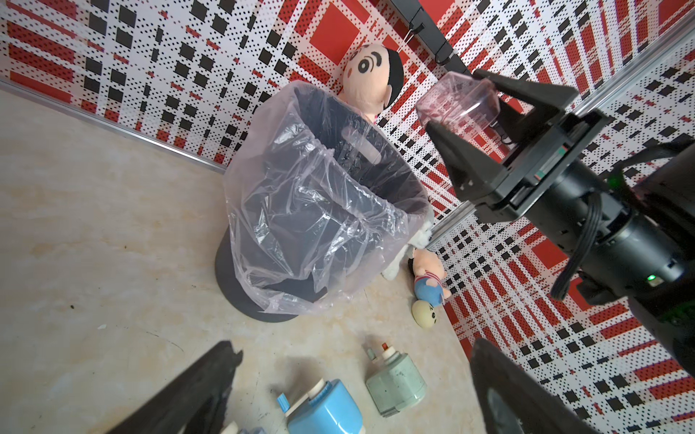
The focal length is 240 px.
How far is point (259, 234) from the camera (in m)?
0.255
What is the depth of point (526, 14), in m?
0.499
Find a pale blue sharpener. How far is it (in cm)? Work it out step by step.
Pixel: (324, 412)
Edge pixels: (280, 406), (357, 406)
Size in pixels = 357 − 280 = 77 px
Real size ≈ 9.9 cm
Distance = focal length × real size / size in pixels = 240 × 9.9 / 77 = 30.9 cm
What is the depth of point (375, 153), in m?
0.425
